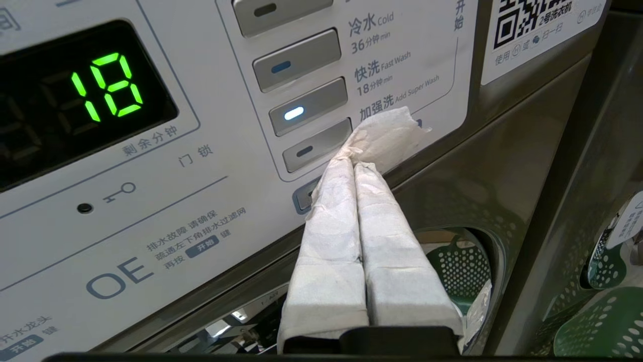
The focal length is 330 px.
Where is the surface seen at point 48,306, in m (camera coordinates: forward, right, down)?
(0.093, -0.078, 0.034)

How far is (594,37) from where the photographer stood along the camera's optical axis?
0.204 meters

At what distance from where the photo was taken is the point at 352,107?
11.4 centimetres

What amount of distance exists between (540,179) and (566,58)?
0.394ft

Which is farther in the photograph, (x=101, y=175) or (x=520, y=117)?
(x=520, y=117)

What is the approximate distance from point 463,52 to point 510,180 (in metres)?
0.148

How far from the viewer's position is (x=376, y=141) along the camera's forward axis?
5.08 inches

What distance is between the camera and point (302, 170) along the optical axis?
0.116 meters

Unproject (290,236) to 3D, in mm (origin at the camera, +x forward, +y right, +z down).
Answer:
(133, -13, 20)

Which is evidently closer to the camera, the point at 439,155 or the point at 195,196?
the point at 195,196

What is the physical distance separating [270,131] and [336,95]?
0.025 m

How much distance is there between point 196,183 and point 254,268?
0.166 feet

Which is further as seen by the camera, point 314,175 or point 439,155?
point 439,155

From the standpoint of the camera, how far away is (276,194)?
11.5 centimetres

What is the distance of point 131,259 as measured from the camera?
98 millimetres

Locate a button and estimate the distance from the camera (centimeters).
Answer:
(317, 146), 11.4 centimeters

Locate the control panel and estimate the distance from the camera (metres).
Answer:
(201,166), 0.093 metres

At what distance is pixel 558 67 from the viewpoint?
0.651 feet

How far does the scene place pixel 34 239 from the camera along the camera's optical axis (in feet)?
0.266
